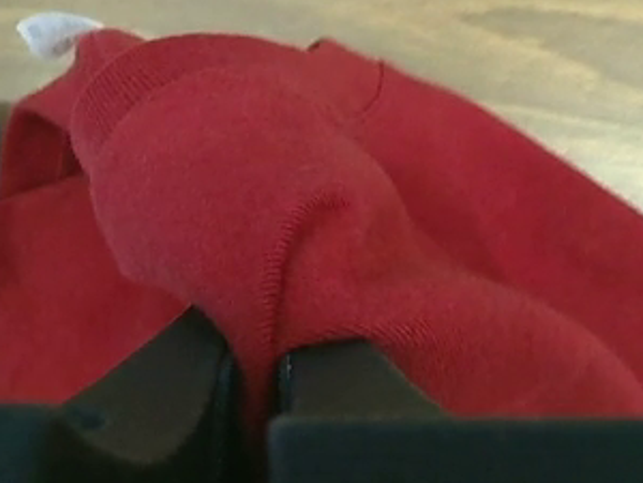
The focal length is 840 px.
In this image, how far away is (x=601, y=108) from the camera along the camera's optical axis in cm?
28.9

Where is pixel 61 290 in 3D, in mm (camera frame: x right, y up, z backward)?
(-84, -16, -272)

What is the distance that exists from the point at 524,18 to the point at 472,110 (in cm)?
3.9

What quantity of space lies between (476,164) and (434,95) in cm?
2.7

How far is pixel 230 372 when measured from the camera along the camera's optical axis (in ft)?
0.299

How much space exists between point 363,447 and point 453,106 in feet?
0.843

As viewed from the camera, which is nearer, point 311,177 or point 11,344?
point 311,177

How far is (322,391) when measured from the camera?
0.276 ft

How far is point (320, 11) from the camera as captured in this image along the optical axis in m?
0.285

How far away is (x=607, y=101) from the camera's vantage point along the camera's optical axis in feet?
0.949

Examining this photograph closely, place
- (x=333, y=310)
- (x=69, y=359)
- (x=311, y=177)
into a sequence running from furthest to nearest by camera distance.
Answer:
1. (x=69, y=359)
2. (x=311, y=177)
3. (x=333, y=310)

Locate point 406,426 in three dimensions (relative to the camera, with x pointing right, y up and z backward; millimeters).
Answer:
(3, -7, -34)

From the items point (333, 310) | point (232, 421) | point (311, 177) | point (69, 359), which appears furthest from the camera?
point (69, 359)

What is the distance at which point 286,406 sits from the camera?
82 mm

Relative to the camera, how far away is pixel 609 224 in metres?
0.281

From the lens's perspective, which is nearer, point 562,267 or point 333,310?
point 333,310

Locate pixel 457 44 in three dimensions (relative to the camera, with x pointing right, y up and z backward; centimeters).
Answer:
(4.7, 6.8, -28.7)

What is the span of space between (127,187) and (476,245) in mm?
162

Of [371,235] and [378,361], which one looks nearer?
[378,361]

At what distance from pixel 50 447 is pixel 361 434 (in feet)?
0.045

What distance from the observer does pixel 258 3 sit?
28.4cm

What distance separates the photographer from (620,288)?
0.285m
